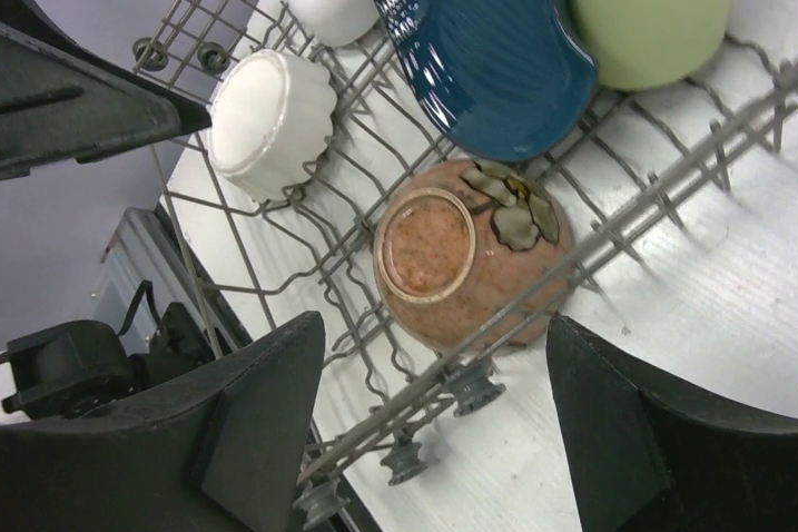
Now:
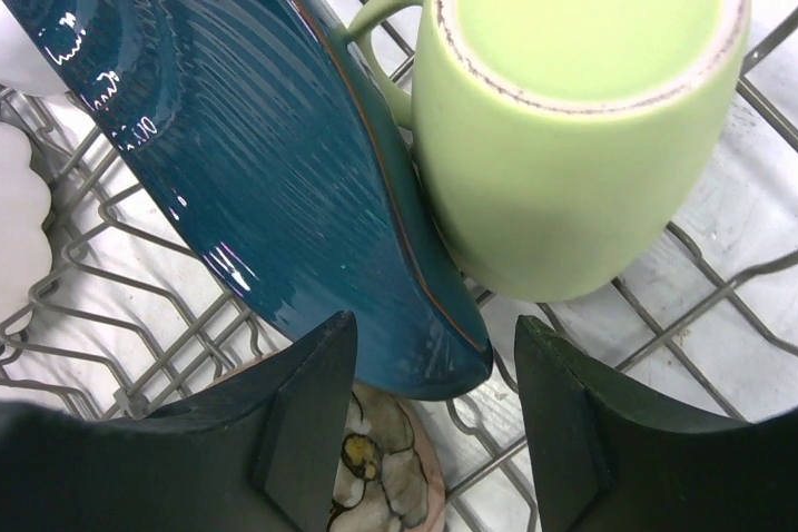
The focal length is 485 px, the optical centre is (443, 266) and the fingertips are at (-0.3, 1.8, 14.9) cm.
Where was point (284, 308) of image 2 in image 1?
[464, 116]
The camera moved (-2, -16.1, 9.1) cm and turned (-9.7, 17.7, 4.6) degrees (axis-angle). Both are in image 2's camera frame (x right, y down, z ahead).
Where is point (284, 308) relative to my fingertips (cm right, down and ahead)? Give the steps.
Match in image 1: (464, 116)
Lens distortion: small
Corrected for the turn = (464, 116) rotated by (9.7, -17.7, -4.6) degrees = (289, 16)
Parallax in y = 16 − 308 = -292 px
Pixels from centre = 16 − 266 = -250 px
Depth = (focal length × move down − pixels from centre × move ahead) ÷ parallax = (485 × (-16.1) − (-250) × 9.1) ÷ (-292) = (-7808.5 − (-2275)) ÷ (-292) = -5533.5 ÷ (-292) = 19.0 cm
Right of the camera = (x − centre x) × depth ÷ focal length = (284 − 443) × 19.0 ÷ 485 = -6.2 cm
Down from the camera = (y − centre y) × depth ÷ focal length = (308 − 266) × 19.0 ÷ 485 = 1.6 cm
Offset = (right, down, depth) − fingertips = (-6.2, 1.6, 19.0) − (-0.3, 1.8, 14.9) = (-5.9, -0.2, 4.1) cm
Between the fingers? no
